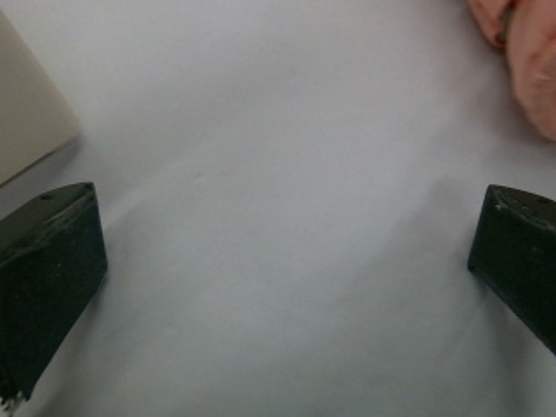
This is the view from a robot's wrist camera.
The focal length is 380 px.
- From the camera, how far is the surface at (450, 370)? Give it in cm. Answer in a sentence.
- Seen from the camera, the surface at (450, 370) lies at a depth of 9.2 cm.
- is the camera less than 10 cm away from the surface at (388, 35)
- no
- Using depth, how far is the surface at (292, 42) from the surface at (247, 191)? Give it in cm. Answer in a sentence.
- Measured point to point, the surface at (292, 42) and the surface at (247, 191) are 5.9 cm apart.
